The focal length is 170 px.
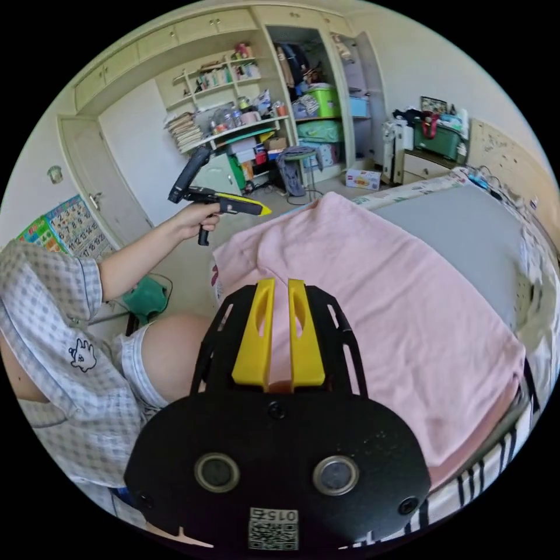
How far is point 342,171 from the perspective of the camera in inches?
77.35

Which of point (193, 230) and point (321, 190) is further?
point (321, 190)

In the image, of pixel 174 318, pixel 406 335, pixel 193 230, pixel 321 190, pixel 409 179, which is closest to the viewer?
pixel 406 335

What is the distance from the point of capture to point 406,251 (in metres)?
0.254

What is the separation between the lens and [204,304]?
1.192 m

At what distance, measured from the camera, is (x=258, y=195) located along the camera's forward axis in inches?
84.98

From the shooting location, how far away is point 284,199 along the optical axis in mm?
1858

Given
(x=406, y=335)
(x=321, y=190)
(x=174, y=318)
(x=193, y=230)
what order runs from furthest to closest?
(x=321, y=190), (x=193, y=230), (x=174, y=318), (x=406, y=335)

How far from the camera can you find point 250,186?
7.239 feet

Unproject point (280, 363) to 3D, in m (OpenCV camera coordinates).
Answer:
(-0.002, 0.110, 0.220)

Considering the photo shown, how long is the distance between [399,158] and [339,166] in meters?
0.926

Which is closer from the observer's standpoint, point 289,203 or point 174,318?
point 174,318

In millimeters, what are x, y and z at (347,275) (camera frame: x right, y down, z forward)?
(107, -18, 257)

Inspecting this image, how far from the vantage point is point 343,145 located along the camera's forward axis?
68.61 inches

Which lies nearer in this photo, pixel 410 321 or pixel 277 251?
pixel 410 321

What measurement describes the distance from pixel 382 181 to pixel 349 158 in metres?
0.606

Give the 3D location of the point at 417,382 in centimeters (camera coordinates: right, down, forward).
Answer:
(16.3, 11.6, 13.8)

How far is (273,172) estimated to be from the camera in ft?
6.750

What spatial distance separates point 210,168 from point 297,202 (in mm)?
1076

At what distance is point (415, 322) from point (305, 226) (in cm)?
28.8

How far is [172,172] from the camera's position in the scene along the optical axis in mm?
1650

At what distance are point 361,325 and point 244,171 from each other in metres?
2.368

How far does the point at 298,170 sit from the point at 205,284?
1624 millimetres
